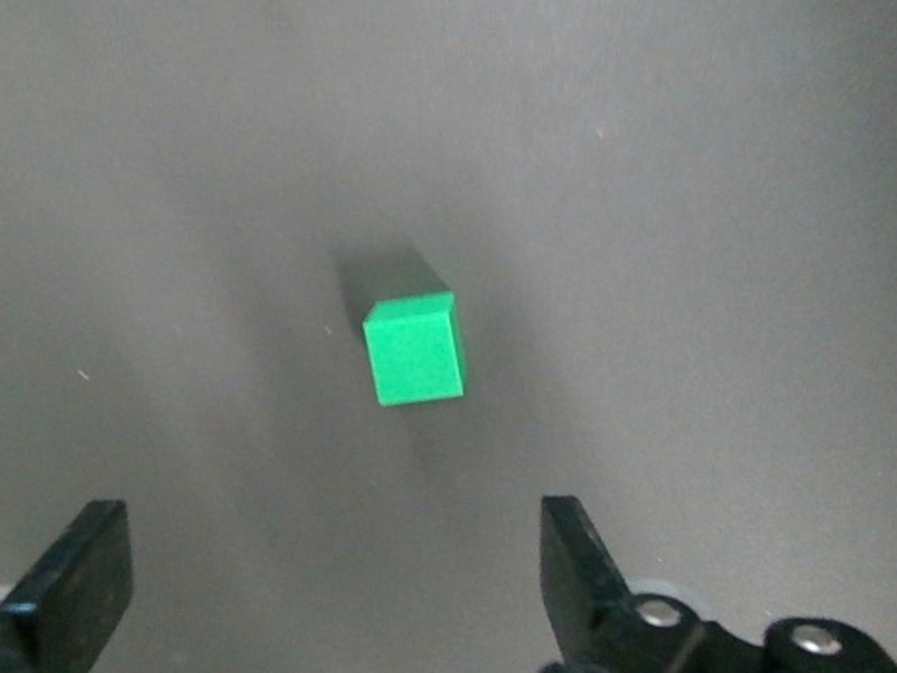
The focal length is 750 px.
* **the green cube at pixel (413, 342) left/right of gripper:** right
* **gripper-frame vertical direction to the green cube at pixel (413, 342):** up
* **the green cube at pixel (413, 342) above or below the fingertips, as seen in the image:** above
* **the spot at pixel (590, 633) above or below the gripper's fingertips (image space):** below
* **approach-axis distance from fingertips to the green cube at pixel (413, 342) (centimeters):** 13.9
